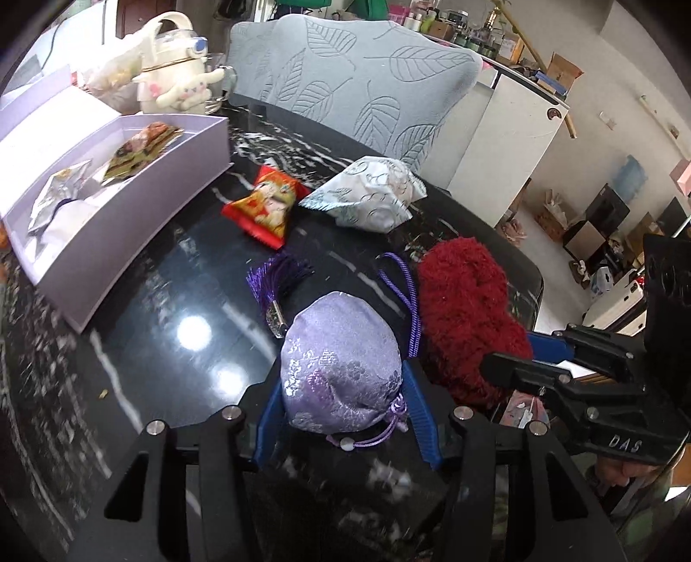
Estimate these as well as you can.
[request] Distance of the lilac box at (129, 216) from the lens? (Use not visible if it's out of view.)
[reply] 0.141 meters.
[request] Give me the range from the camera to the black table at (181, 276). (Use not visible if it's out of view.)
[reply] 0.163 meters.
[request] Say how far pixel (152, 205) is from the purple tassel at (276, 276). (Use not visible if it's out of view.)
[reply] 0.125 meters.
